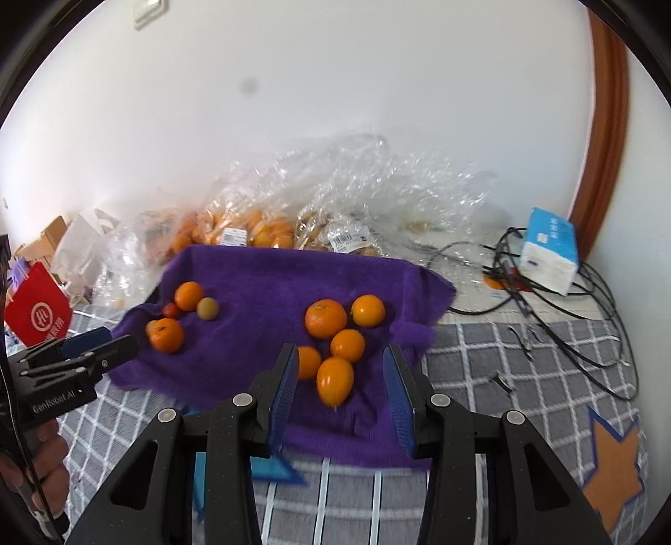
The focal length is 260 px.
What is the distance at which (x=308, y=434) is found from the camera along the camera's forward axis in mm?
163

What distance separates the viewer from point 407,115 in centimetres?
31.5

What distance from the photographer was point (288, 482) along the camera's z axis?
0.534ft

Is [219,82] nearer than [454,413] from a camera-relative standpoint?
No

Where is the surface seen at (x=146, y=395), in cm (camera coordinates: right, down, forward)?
(-22.4, 12.8, 21.3)

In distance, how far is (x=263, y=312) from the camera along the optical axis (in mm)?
289

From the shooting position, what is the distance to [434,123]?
31.7 cm

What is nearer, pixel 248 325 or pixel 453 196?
pixel 248 325

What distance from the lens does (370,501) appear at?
147mm

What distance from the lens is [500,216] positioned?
0.397 m

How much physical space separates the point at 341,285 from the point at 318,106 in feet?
0.894

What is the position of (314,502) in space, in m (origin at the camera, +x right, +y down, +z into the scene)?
(-0.021, 0.172, 0.150)

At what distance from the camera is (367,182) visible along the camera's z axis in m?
0.337

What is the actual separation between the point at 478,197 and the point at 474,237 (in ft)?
0.196

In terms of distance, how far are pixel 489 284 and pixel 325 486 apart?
0.299 meters

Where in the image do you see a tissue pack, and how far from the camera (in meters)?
(548,252), 0.258 meters

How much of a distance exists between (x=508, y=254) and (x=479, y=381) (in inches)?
8.66

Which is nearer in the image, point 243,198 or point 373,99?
point 373,99
